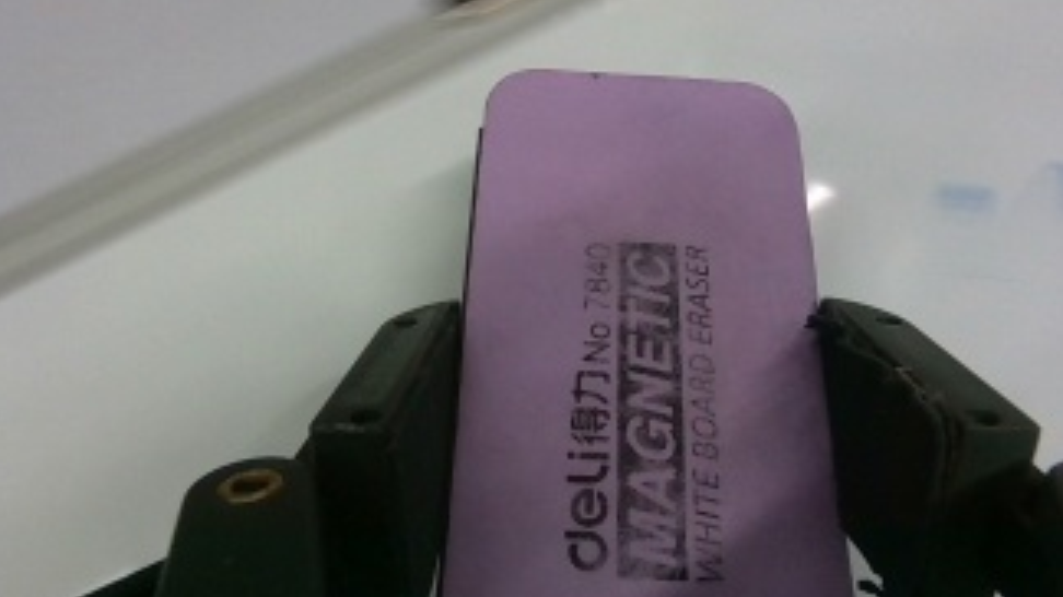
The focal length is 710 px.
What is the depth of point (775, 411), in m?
0.086
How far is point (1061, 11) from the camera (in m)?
0.157
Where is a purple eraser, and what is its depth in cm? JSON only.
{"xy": [644, 585], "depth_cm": 7.7}
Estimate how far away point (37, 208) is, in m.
0.145
